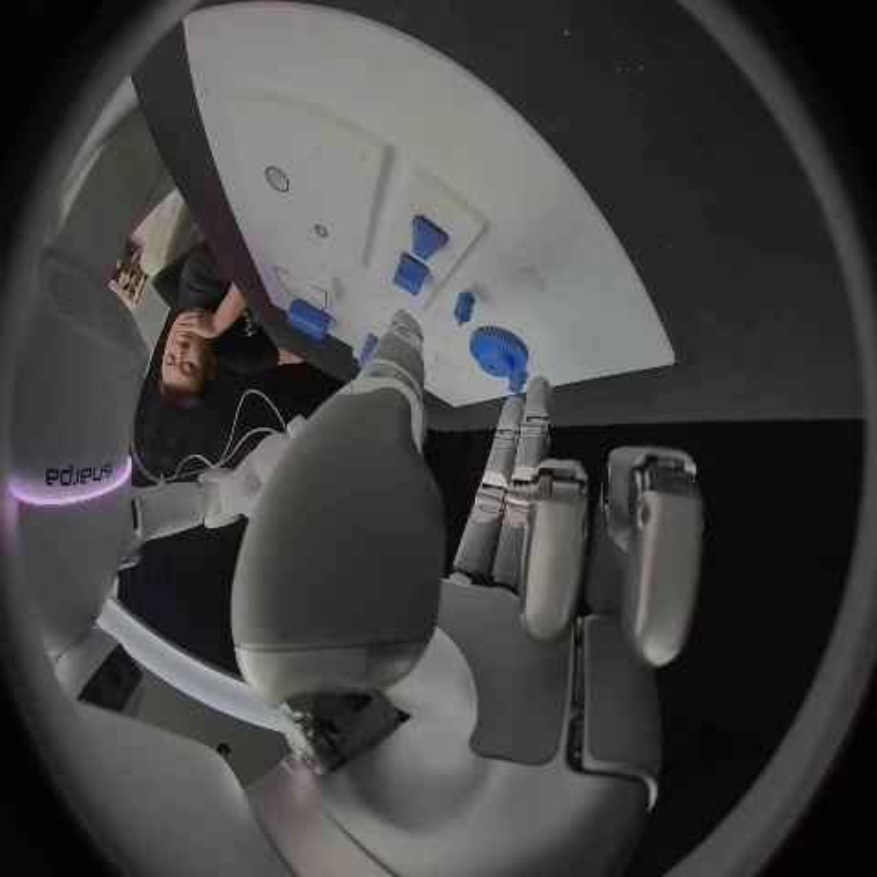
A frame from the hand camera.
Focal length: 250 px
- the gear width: 42 mm.
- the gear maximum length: 66 mm.
